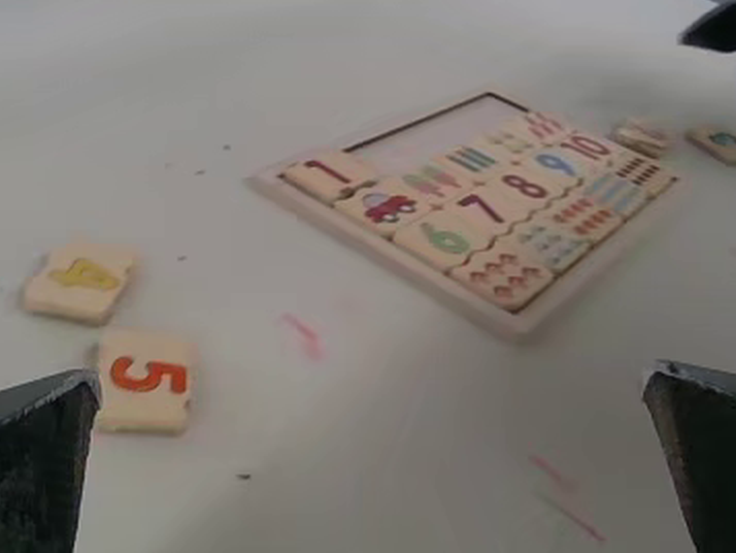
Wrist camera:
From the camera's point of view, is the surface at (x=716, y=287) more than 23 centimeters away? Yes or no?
Yes

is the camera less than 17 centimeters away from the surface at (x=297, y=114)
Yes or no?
No

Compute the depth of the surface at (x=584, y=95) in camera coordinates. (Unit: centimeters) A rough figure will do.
51 centimeters.

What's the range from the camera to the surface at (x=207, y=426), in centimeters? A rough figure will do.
Close to 22 centimeters.

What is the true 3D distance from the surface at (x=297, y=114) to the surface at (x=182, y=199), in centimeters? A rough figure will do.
About 11 centimeters.

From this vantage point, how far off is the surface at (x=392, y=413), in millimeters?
Looks like 239 millimeters.

